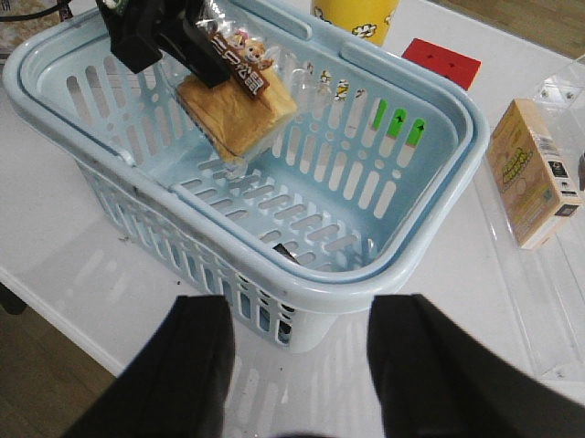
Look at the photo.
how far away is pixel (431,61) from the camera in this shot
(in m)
~0.544m

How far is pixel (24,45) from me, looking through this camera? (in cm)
~32.7cm

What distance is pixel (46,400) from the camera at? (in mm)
~1064mm

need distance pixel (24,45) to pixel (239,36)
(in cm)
~15.4cm

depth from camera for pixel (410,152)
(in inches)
~16.4in

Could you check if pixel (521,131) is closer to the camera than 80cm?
yes

